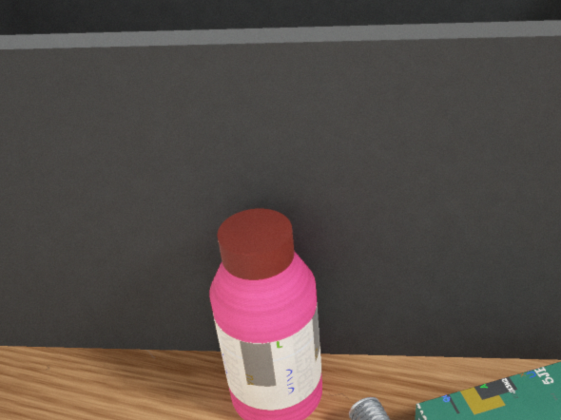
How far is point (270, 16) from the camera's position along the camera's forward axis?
0.631 metres

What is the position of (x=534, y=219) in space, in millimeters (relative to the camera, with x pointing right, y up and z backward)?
(107, -4, -270)

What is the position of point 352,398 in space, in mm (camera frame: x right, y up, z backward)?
(35, -92, -312)

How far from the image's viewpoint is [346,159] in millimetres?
263

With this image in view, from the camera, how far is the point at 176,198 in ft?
0.934

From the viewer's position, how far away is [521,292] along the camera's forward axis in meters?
0.295

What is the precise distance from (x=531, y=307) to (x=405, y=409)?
0.252 feet

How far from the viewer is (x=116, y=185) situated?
28.4 cm

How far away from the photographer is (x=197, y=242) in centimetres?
29.9

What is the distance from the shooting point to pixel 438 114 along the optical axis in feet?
0.807

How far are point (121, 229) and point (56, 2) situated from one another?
43.2 centimetres

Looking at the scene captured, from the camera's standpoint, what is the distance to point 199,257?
305 millimetres

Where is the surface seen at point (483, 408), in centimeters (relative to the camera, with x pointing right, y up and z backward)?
(8.7, -8.5, -27.1)

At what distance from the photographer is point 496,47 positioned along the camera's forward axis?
0.748ft
